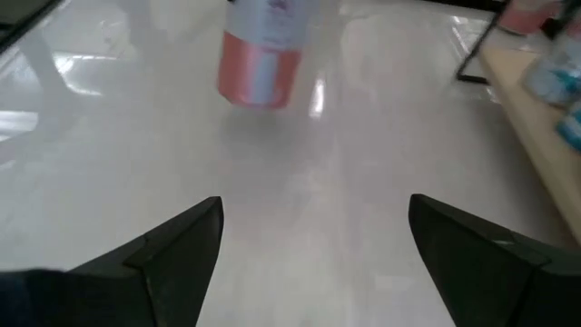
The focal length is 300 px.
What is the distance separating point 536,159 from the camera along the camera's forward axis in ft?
0.816

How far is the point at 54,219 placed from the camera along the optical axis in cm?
20.7

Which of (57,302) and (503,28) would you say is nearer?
(57,302)

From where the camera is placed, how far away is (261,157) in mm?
262

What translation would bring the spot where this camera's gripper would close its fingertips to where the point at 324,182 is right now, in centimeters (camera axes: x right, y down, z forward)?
(2.0, -0.2, 14.5)

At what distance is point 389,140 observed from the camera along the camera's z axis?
29.4 cm

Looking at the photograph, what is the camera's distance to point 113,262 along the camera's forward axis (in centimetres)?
6.0

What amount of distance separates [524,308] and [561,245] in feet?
0.844

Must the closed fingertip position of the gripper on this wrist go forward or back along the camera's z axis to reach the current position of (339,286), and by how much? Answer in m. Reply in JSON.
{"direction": "forward", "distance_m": 0.094}

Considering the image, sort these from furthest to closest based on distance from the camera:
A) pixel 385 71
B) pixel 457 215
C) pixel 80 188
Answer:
pixel 385 71, pixel 80 188, pixel 457 215

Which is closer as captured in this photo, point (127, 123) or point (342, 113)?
point (127, 123)

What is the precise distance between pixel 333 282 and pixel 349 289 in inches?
0.47

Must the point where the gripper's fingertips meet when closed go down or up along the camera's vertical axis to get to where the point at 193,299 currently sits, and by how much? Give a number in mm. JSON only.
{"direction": "down", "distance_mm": 19}

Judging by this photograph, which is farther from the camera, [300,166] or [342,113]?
[342,113]

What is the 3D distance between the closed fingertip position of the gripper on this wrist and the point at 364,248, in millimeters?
130

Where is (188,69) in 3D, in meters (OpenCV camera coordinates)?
(-0.111, -0.103, 0.322)

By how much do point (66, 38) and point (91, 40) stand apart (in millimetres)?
26

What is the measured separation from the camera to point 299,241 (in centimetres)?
21.9

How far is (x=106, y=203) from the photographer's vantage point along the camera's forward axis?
0.219 m

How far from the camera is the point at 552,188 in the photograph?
0.759 feet

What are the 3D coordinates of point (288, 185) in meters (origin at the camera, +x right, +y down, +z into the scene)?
(-0.001, 0.019, 0.248)

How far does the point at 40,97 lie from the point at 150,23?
159 mm

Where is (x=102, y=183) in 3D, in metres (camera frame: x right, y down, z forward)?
(-0.146, 0.016, 0.229)

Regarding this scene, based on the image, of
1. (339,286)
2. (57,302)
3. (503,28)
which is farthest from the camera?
(503,28)

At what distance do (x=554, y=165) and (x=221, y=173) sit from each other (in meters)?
0.272

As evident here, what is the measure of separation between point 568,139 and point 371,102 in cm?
17.2

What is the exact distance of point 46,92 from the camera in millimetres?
279
